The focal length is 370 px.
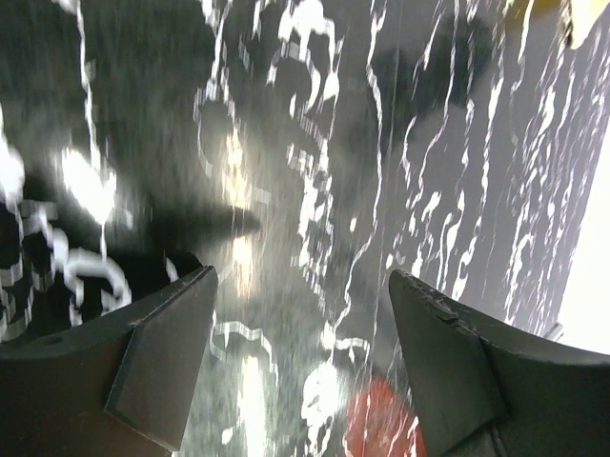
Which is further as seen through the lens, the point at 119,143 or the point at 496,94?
the point at 496,94

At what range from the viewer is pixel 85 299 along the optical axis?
12.4 cm

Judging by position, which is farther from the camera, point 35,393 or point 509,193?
point 509,193

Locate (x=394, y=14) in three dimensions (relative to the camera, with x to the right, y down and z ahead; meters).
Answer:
(0.044, -0.110, 0.187)

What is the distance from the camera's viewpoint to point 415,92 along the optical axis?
0.701 feet

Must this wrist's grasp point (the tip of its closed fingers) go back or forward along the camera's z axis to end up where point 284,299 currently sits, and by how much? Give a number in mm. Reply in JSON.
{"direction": "forward", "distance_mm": 37}

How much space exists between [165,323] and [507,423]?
0.266 ft

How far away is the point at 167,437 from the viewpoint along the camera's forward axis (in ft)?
0.33

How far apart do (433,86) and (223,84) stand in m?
0.14

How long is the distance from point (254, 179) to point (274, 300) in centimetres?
6.1

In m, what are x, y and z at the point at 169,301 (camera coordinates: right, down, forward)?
(-0.039, 0.019, 0.104)

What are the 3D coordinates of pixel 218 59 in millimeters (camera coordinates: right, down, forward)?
(-32, -62, 133)

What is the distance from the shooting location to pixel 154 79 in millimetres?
121

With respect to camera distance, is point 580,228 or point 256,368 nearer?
point 256,368

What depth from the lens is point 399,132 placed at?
0.700ft

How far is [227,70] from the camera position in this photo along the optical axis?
0.449ft

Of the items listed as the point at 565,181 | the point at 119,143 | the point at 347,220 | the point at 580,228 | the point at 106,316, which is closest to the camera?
the point at 106,316

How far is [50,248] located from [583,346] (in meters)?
0.84

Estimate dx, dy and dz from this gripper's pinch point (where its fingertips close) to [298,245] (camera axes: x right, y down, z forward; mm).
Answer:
(-2, -13, 34)

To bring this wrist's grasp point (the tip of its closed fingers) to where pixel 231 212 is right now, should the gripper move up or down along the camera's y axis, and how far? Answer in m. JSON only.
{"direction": "up", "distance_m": 0.027}

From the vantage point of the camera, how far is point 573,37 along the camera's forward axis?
354 mm

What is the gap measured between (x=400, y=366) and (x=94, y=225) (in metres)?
0.24

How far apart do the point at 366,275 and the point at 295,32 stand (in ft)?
0.46

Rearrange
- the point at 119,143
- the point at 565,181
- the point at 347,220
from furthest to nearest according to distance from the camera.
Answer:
the point at 565,181
the point at 347,220
the point at 119,143

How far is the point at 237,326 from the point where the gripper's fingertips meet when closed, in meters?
0.04

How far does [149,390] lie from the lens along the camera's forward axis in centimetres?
8.9

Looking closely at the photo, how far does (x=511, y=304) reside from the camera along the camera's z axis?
0.44 meters
